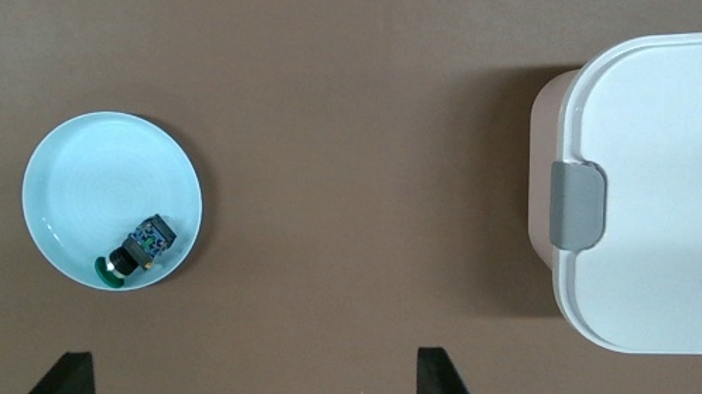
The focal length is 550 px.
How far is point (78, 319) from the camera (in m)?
0.593
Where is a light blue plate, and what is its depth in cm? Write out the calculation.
Position in the image: (109, 170)
Edge pixels: (23, 201), (201, 201)
Apparent size = 201 - 23 = 178 px
Physical size ≈ 18.3 cm
Distance from the camera = focal length * physical size / apparent size = 550 * 18.3 / 178 = 56.5 cm
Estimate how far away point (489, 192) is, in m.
0.549
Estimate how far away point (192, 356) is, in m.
0.593
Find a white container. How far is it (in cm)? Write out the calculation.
Position in the image: (636, 133)
Edge pixels: (635, 40), (635, 352)
Apparent size = 352 - 40 = 312 px
Physical size ≈ 22.9 cm
Distance from the camera = focal length * physical size / apparent size = 550 * 22.9 / 312 = 40.4 cm
